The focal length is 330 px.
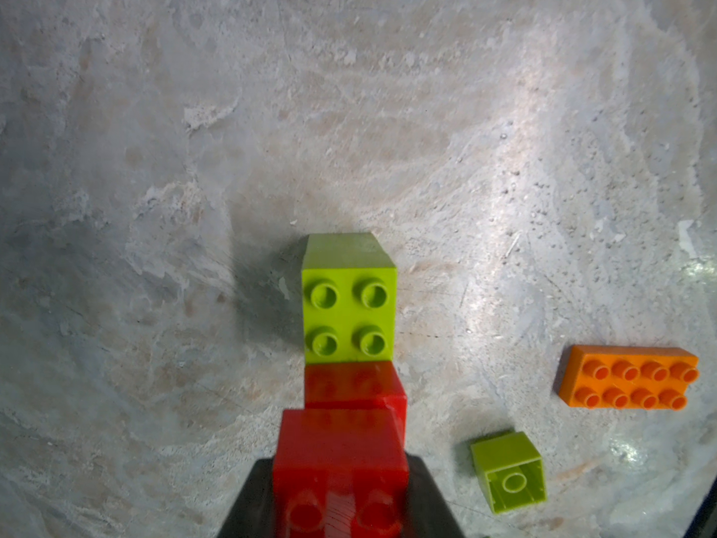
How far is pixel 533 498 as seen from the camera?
0.20 metres

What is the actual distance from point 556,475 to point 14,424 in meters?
0.34

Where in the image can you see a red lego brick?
(341,444)

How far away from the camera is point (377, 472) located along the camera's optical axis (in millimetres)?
77

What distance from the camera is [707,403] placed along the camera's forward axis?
0.707 ft

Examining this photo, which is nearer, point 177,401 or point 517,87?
point 517,87

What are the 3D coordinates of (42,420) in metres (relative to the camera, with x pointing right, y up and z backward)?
(-0.183, -0.082, -0.176)

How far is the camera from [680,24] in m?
0.15

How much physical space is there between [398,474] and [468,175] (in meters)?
0.13

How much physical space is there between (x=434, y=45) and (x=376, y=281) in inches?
3.96

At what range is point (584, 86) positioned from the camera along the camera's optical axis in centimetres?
15.7

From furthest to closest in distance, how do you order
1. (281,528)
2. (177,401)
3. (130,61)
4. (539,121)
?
(177,401)
(539,121)
(130,61)
(281,528)

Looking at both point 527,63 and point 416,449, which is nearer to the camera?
point 527,63

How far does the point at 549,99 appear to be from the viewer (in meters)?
0.16

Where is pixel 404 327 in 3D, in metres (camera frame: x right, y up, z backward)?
(0.024, -0.030, -0.181)

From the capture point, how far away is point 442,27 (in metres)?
0.14

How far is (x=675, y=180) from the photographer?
17.4cm

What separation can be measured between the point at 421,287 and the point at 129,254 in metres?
0.15
